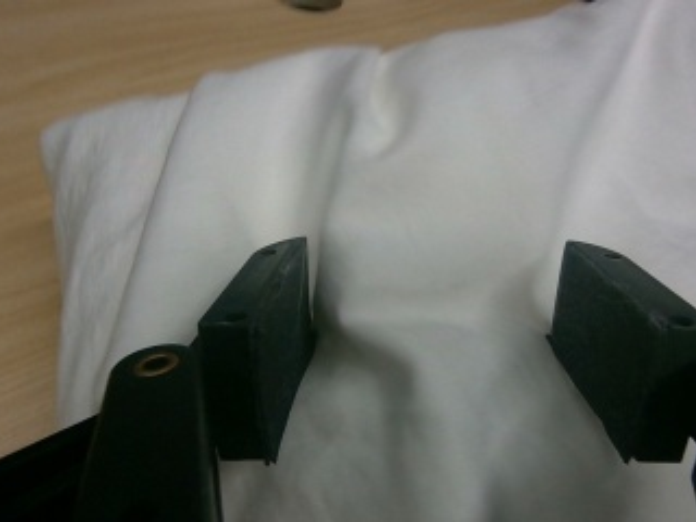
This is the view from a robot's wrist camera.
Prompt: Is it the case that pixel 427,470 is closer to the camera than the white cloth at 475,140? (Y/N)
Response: Y

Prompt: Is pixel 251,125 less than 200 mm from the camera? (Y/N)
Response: Y

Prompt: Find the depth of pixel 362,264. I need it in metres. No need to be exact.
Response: 0.10 m

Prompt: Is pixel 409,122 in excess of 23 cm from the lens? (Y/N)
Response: N

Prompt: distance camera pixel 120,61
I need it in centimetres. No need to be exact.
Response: 27 cm

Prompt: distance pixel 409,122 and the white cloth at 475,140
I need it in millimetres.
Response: 16 mm

